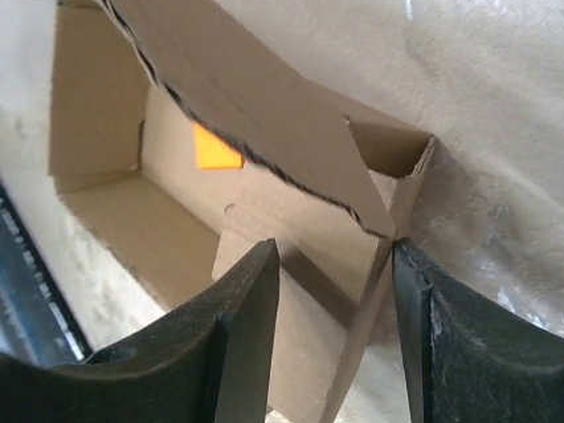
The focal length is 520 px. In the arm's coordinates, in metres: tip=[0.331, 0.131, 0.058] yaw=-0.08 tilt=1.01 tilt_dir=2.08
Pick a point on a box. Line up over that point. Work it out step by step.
Box: at (156, 61)
Going straight down, the gripper lands at: (333, 246)
Error right in the picture ~ 0.020 m (as if seen from straight overhead; perspective puts the point's pixel left of the landing spot)
Error up in the picture ~ 0.044 m
Picture right, in the arm's axes = (cos(yaw), sin(yaw)) = (cos(-0.08), sin(-0.08)) = (0.997, -0.080)
Picture up, in the arm's axes = (-sin(yaw), cos(yaw)) = (0.080, 0.997)
Move = error right * picture right + error up * picture up = 0.020 * (0.997, -0.080) + 0.044 * (0.080, 0.997) = (0.023, 0.042) m
New position = tip + move = (0.331, 0.131) + (0.023, 0.042) = (0.354, 0.173) m
Distance to move = sqrt(0.023**2 + 0.042**2) = 0.048 m
Lined up before the move (within 0.02 m)? 0.048 >= 0.02, so no
